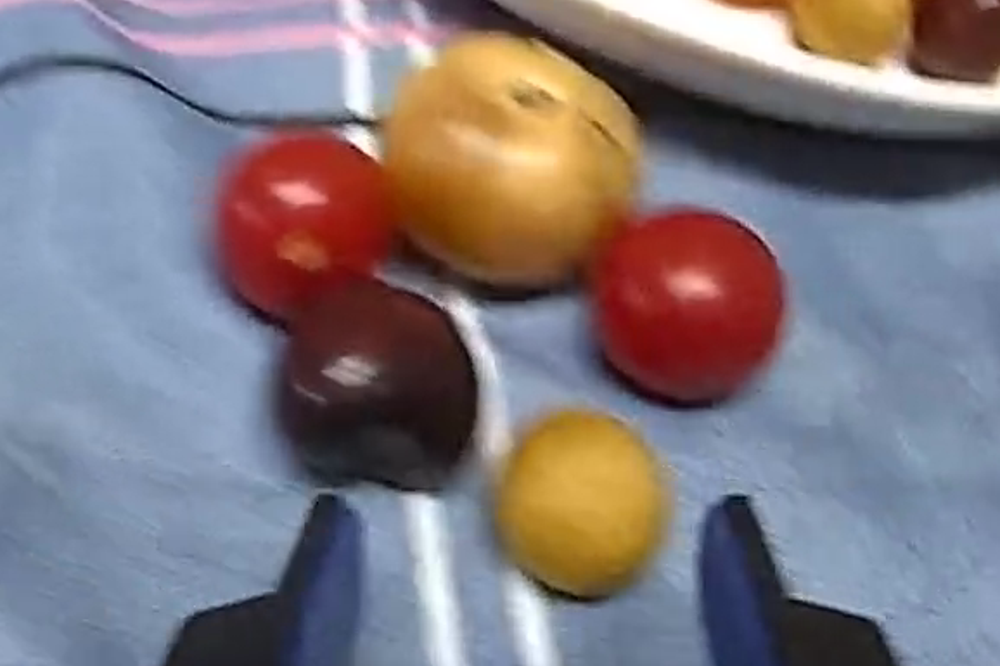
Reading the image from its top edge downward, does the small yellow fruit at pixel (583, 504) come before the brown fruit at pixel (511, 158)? no
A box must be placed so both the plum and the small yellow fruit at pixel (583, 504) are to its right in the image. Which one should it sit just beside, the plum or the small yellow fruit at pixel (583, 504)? the plum
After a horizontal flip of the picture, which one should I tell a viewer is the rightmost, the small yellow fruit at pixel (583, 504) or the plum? the plum
